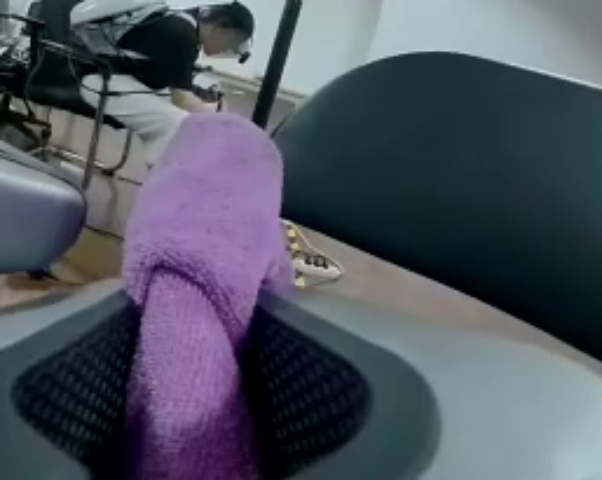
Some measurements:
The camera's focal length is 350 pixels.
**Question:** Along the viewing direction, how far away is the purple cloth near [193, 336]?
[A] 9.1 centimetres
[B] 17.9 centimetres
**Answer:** [A]

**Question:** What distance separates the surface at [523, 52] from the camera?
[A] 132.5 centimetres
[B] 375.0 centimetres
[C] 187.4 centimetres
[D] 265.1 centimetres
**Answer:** [D]

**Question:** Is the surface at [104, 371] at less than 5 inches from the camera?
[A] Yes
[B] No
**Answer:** [A]

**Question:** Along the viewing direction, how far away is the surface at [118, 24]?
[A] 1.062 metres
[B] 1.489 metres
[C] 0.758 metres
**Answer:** [A]

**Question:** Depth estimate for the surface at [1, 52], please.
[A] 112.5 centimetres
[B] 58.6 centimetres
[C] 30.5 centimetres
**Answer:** [A]

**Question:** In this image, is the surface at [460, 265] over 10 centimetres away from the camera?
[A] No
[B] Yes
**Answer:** [B]

